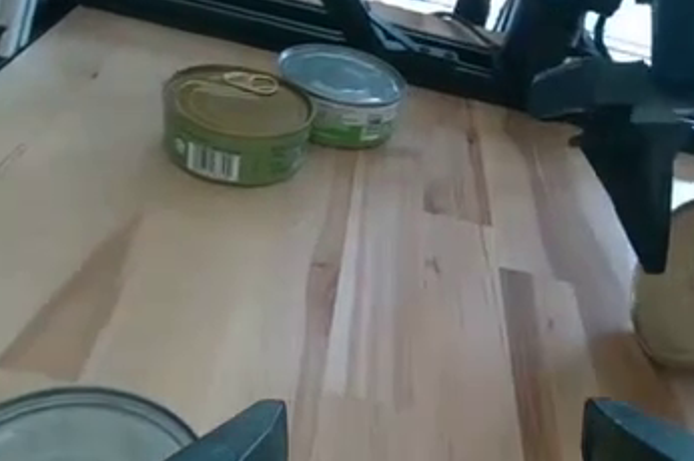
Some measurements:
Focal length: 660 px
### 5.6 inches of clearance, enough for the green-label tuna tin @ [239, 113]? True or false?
True.

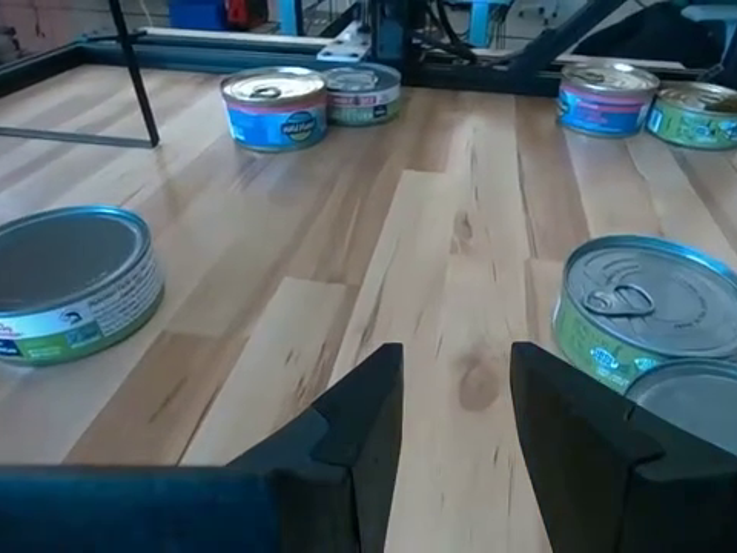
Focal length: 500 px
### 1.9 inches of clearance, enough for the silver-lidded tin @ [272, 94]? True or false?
False.

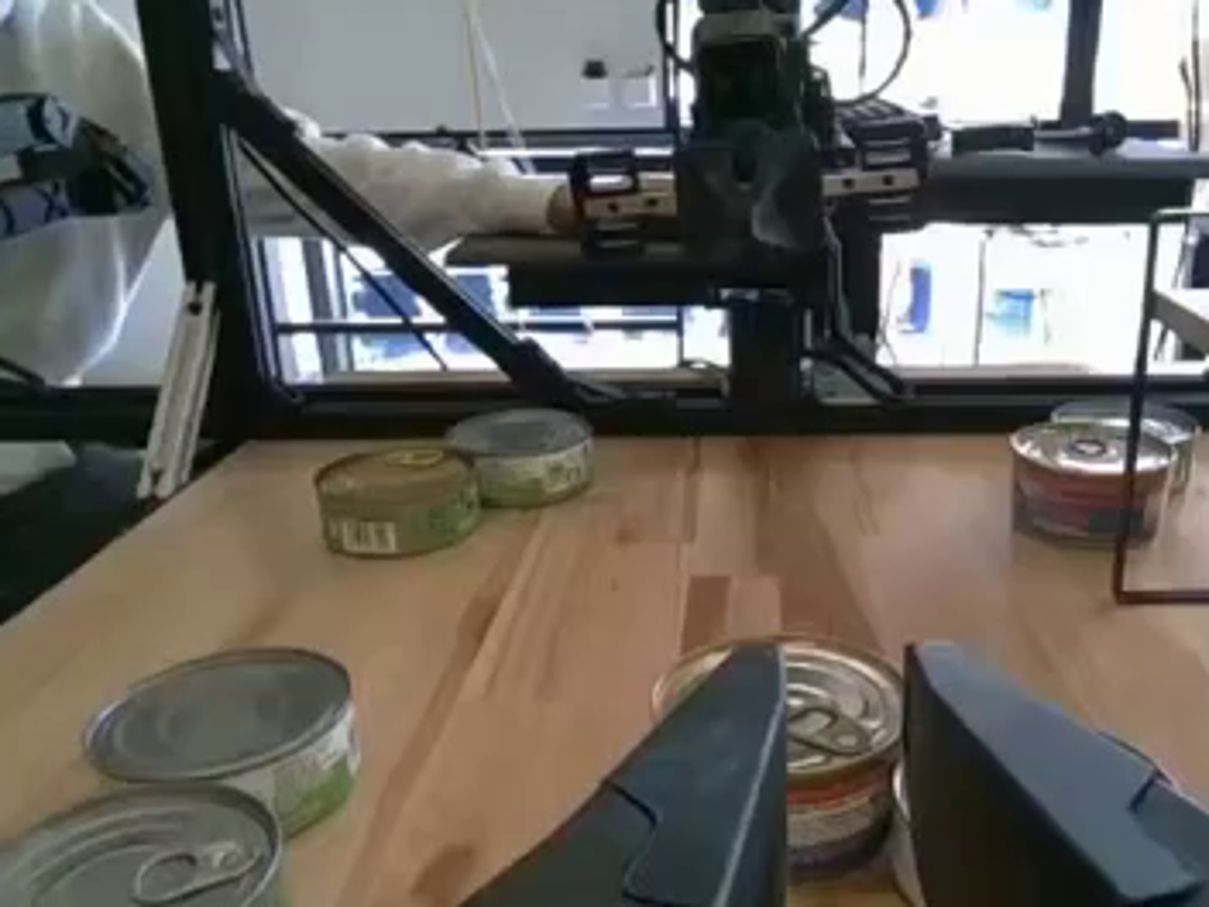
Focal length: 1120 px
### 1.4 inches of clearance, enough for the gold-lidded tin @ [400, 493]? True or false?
False.

